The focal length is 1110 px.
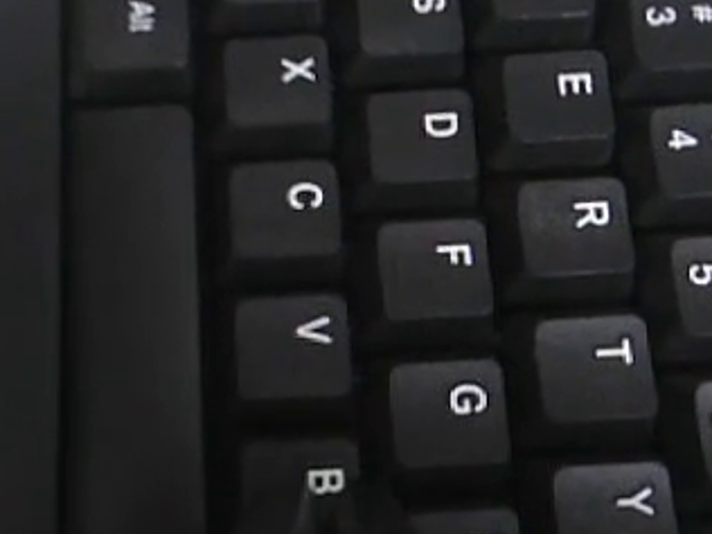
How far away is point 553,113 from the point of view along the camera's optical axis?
153mm

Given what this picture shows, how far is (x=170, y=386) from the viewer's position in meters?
0.14

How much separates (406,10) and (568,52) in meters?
0.02

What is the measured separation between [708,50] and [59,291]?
0.09m

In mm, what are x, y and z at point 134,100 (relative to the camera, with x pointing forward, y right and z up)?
(154, -31, 23)

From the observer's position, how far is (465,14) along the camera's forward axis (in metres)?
0.16

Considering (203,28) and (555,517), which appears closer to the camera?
(555,517)

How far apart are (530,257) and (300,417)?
3.6cm

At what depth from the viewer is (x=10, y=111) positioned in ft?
0.50

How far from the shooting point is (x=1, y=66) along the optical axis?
156mm

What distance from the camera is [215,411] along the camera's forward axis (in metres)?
0.14

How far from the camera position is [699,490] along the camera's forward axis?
0.14 metres

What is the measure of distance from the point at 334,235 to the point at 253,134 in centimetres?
1.8

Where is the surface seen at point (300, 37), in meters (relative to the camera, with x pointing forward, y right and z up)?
(0.155, -0.008, 0.032)

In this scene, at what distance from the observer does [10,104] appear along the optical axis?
15.4 centimetres

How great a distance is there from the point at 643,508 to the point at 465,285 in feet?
0.12

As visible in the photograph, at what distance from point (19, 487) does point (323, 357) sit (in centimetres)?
4.1

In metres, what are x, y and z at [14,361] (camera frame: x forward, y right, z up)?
(0.141, -0.044, -0.012)

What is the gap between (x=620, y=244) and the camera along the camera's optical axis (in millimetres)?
147
